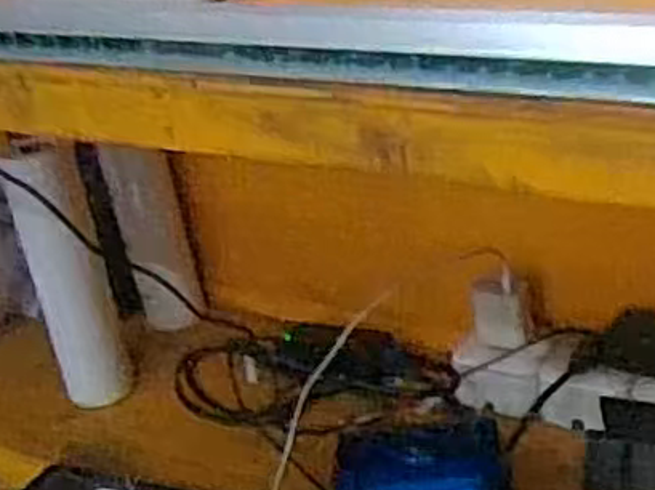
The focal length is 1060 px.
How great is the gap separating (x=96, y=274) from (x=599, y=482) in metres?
0.504

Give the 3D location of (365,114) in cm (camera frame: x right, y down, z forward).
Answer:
(1.7, -5.6, 47.0)

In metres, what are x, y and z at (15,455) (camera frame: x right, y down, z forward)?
(-0.279, 0.189, 0.943)

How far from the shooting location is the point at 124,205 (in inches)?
42.75

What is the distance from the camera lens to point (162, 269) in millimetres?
1125

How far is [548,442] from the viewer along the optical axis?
2.667 ft

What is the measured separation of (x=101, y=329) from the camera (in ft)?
3.336

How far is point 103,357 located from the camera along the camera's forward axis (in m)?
1.018

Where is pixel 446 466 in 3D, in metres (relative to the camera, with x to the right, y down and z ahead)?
(0.079, 0.148, 0.693)

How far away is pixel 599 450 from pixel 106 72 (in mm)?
477

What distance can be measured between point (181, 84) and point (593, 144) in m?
0.209

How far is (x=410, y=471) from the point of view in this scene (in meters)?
0.691

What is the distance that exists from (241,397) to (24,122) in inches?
16.50

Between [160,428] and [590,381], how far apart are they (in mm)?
388

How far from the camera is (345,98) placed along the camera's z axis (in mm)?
473

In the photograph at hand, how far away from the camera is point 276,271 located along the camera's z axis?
110.7 cm

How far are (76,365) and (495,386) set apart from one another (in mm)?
400

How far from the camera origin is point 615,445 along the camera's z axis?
31.39 inches
